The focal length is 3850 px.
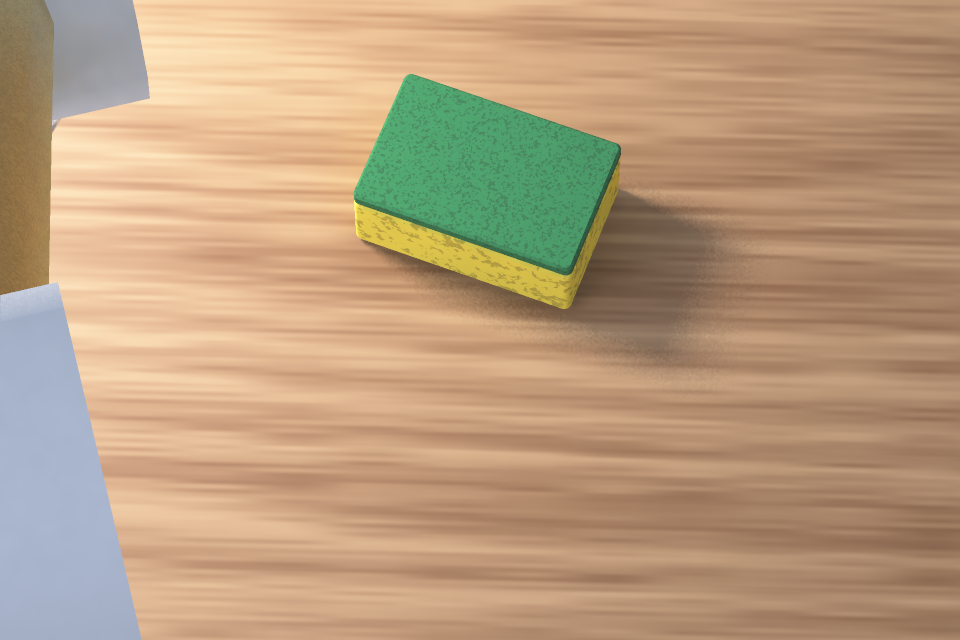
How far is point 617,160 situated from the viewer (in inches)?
57.14

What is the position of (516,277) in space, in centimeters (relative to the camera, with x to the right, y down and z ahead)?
(1.4, -1.6, 145.2)

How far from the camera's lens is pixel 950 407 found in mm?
1447

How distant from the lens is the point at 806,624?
1.411 meters

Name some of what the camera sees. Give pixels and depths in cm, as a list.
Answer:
- sponge (487, 190): 144.4 cm

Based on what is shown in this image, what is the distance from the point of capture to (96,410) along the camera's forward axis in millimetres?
1446

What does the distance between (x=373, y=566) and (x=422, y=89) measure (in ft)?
0.604

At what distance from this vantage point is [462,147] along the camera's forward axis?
1451 mm

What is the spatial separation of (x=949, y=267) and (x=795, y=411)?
3.36 inches

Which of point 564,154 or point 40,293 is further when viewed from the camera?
point 564,154

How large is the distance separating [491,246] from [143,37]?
0.583 feet

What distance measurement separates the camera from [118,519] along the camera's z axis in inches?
56.22

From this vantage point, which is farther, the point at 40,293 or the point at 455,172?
the point at 455,172

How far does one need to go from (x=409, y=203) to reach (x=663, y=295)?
0.105m

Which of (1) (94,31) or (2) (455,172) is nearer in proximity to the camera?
(1) (94,31)

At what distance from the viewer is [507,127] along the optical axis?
57.28 inches

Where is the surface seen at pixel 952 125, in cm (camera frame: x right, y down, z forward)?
(18.4, -7.6, 149.7)

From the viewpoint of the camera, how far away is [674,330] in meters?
1.460
